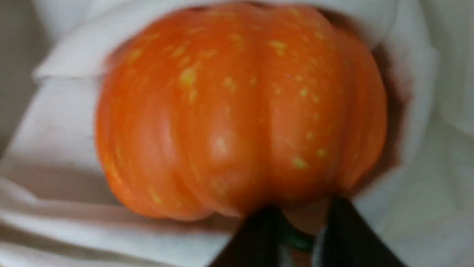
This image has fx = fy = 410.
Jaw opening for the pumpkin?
Around 5.4 centimeters
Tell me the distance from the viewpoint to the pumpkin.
Around 9.4 centimeters
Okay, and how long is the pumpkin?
Around 8.1 centimeters
